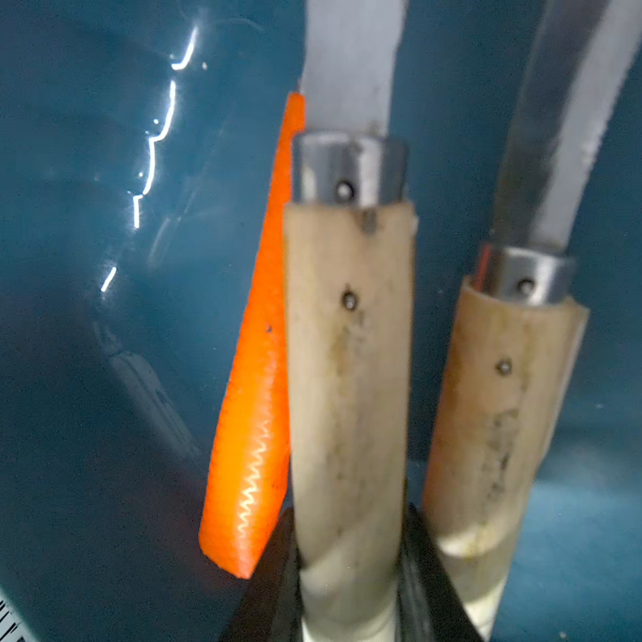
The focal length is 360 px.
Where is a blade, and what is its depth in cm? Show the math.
Position in the image: (591, 32)
Endpoints: (517, 99), (604, 132)
Span in the image = √((604 − 517)² + (132 − 99)²) = 93 px
Actual span ≈ 1.4 cm
Distance = focal length × actual span / span in the image = 360 × 1.4 / 93 = 5.4 cm
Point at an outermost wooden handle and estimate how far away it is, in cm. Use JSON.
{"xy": [513, 344], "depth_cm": 6.3}
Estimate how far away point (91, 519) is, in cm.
12.1
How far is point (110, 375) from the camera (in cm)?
14.2
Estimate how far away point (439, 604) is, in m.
0.063
